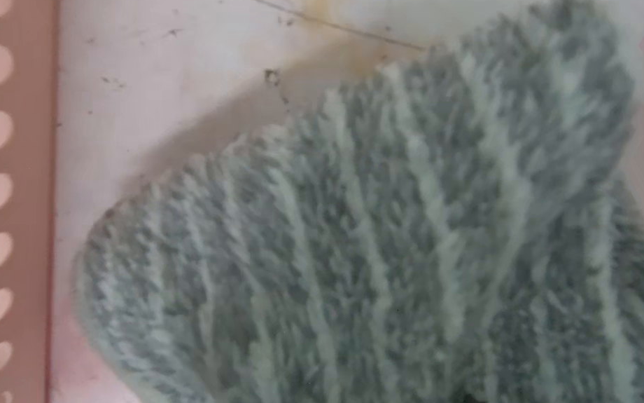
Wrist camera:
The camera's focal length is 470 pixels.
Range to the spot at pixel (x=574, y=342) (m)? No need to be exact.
about 0.09 m
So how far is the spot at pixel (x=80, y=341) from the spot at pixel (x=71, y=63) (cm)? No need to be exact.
about 8 cm
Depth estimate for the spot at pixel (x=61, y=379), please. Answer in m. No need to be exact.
about 0.15 m
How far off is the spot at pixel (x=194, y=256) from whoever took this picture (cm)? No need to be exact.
about 10 cm
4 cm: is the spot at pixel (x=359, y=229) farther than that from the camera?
yes
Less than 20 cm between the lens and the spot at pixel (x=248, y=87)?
yes
